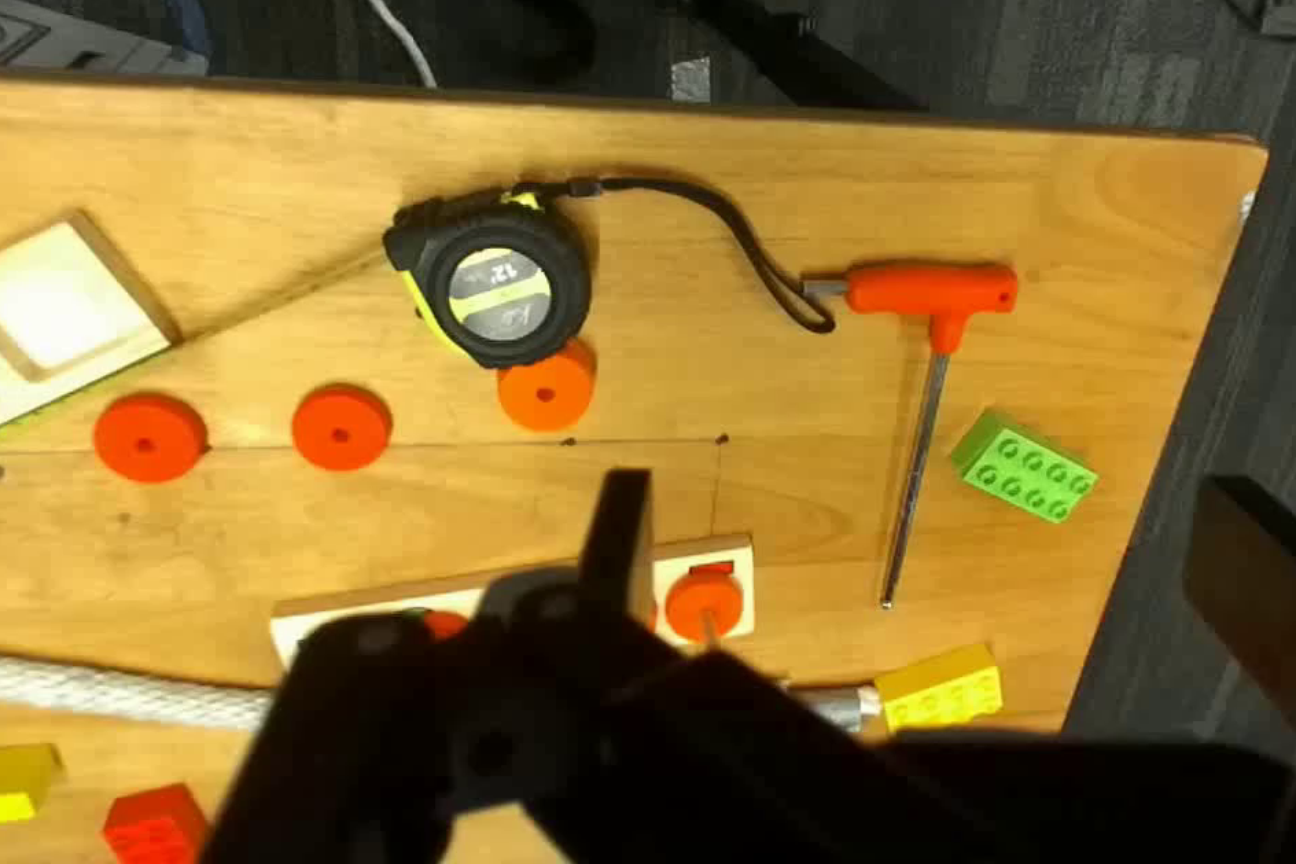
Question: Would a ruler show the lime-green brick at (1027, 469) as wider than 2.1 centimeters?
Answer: yes

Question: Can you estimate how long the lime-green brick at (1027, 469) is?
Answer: 6.8 centimeters

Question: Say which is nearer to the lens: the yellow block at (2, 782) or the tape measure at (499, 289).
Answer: the tape measure

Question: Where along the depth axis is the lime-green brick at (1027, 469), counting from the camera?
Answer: 48.0 centimeters

